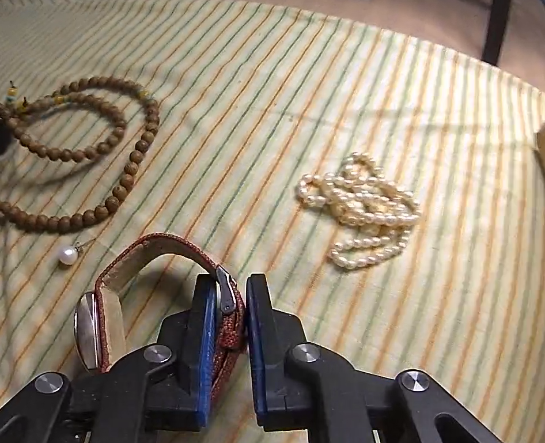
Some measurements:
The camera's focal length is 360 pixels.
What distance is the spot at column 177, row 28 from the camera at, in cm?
20.8cm
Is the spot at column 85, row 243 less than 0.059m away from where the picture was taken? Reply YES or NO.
NO
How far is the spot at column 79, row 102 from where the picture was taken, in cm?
17.8cm
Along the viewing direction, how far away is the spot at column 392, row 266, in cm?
14.3cm
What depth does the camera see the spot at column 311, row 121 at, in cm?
17.4cm
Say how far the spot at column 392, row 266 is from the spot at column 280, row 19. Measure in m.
0.176m
